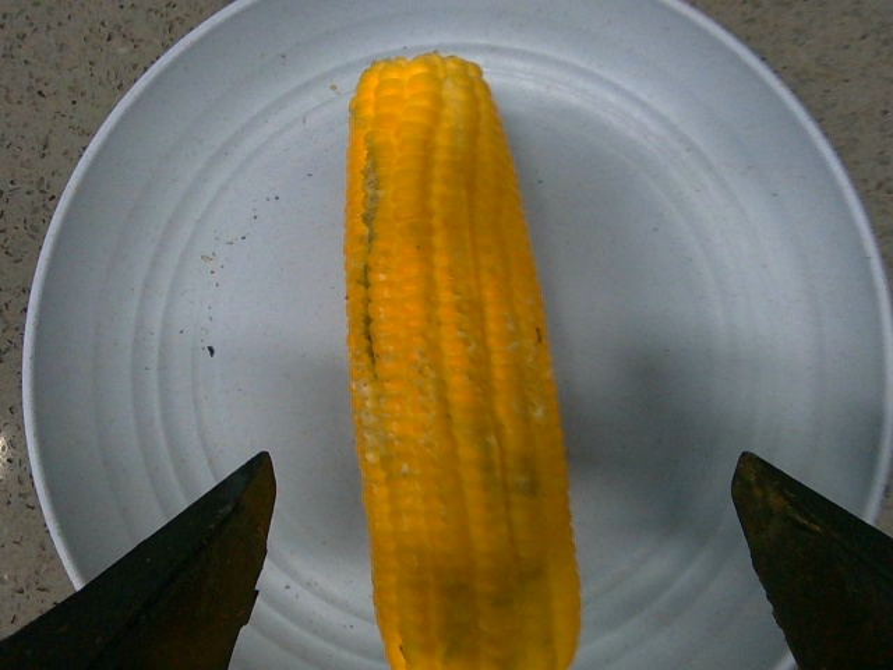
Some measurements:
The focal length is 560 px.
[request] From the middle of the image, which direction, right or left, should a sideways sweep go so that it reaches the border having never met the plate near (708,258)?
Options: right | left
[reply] left
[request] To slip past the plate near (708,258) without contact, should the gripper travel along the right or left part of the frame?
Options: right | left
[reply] left
